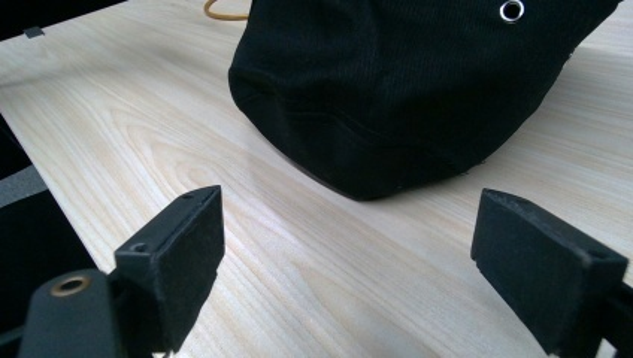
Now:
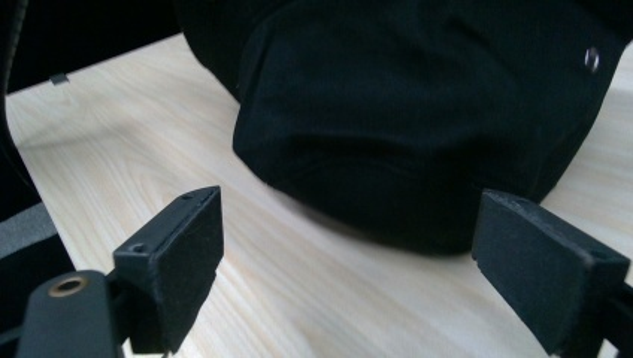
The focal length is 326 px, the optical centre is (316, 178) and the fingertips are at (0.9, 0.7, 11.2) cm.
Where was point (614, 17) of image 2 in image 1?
out of view
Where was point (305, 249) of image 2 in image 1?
[296, 191]
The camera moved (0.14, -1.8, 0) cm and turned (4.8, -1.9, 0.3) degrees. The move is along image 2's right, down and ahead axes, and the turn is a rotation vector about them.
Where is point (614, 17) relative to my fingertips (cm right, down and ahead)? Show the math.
Same point in image 1: out of view, so can't triangulate
Depth ≈ 15.5 cm
Right of the camera = (x - centre x) · depth / focal length = (614 - 316) · 15.5 / 326 = 14.2 cm
Down from the camera = (y - centre y) · depth / focal length = (17 - 178) · 15.5 / 326 = -7.7 cm
From the fingertips = (right, down, depth) - fingertips = (14.2, -7.7, 15.5) - (0.9, 0.7, 11.2) = (13.3, -8.4, 4.3) cm
Between the fingers? no
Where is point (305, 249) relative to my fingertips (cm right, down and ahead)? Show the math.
Same point in image 1: (296, 191)
Lens distortion: small
Without the rotation = (296, 191) rotated by (-4.8, 1.9, -0.3) degrees = (307, 219)
Shift in y = 219 - 249 = -30 px
Pixels from centre = 219 - 178 = 41 px
Depth = (focal length · move down - pixels from centre · move ahead) / shift = (326 · (-1.8) - 41 · 0) / (-30) = (-586.8 - 0) / (-30) = -586.8 / (-30) = 19.6 cm
Right of the camera = (x - centre x) · depth / focal length = (305 - 316) · 19.6 / 326 = -0.7 cm
Down from the camera = (y - centre y) · depth / focal length = (249 - 178) · 19.6 / 326 = 4.3 cm
From the fingertips = (right, down, depth) - fingertips = (-0.7, 4.3, 19.6) - (0.9, 0.7, 11.2) = (-1.6, 3.6, 8.4) cm
Between the fingers? no
